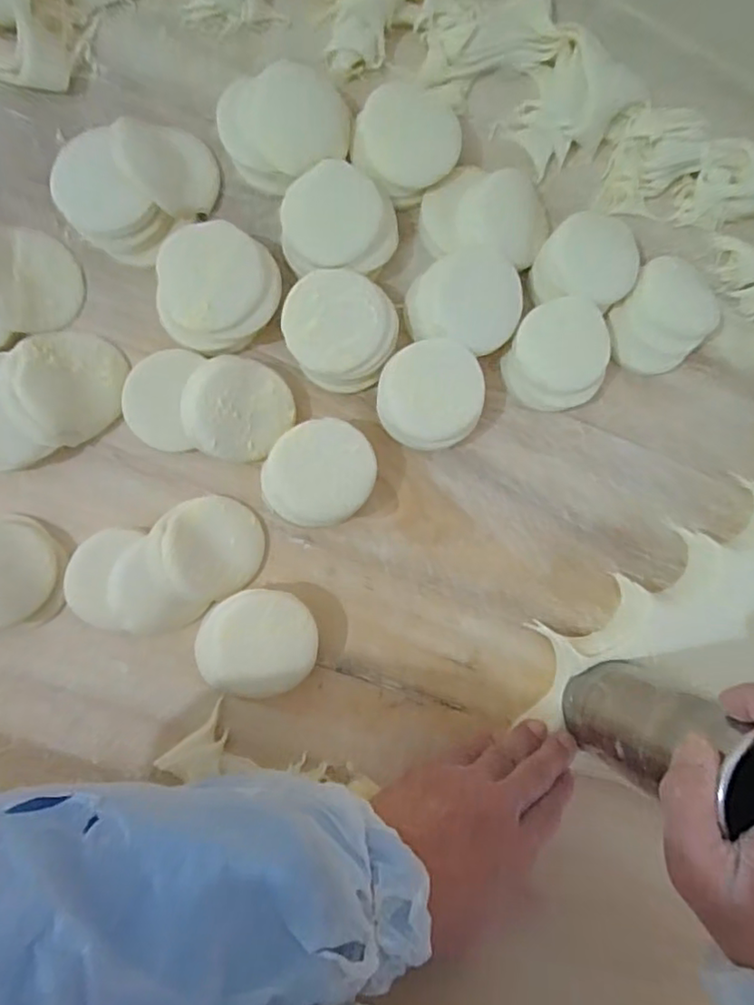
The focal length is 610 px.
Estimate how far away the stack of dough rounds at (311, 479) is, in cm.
36.7
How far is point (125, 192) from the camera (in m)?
0.325
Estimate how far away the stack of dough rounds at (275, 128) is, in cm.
35.9
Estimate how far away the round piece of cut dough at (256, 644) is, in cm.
36.3
